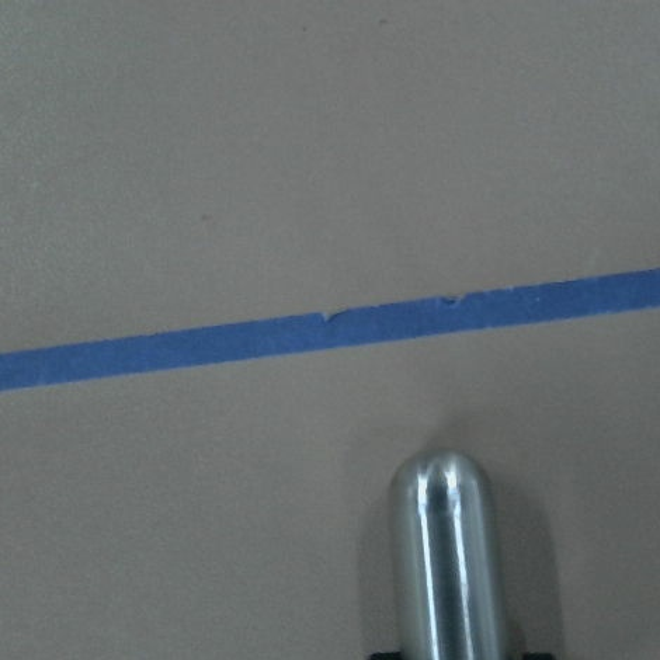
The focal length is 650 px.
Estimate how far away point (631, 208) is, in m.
0.17
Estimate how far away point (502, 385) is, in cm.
16.2
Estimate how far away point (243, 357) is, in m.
0.17
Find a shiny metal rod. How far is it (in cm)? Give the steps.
Location: (451, 614)
Opposite edges: (395, 570), (497, 560)
Size in the image = √((497 - 395)² + (570 - 560)²) = 102 px
Real size ≈ 2.3 cm
Depth = focal length × real size / size in the image = 650 × 2.3 / 102 = 14.7 cm
